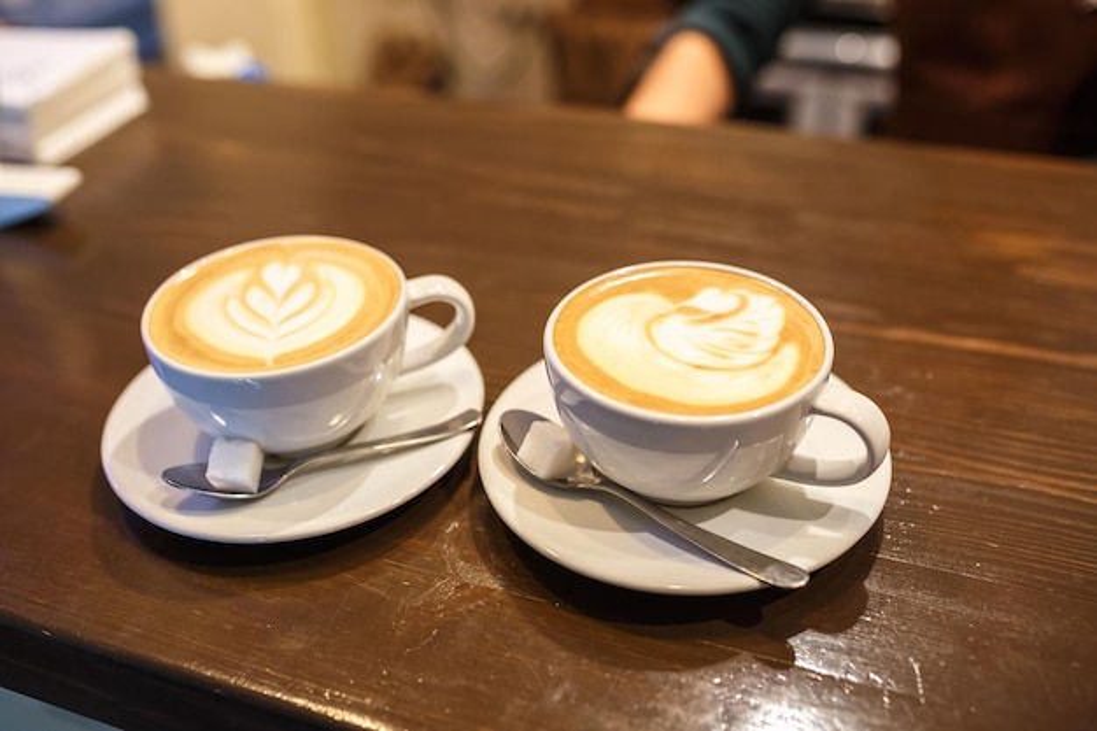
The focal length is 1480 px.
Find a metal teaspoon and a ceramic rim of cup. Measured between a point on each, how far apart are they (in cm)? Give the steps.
Metal teaspoon: at (321, 458), depth: about 57.5 cm
Ceramic rim of cup: at (270, 370), depth: about 54.7 cm
Offset in the image plane: about 3.7 cm
Depth offset = 57.5 - 54.7 = 2.8 cm
Total distance = sqrt(offset in the image plane^2 + depth offset^2) = sqrt(3.7^2 + 2.8^2) = 4.6 cm
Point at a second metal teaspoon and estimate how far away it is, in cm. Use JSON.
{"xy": [661, 516], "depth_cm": 53.8}
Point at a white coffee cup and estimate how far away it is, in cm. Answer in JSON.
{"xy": [701, 381], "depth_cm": 53.1}
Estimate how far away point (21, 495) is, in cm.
59.6
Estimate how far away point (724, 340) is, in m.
0.55
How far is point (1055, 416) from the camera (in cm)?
62.3
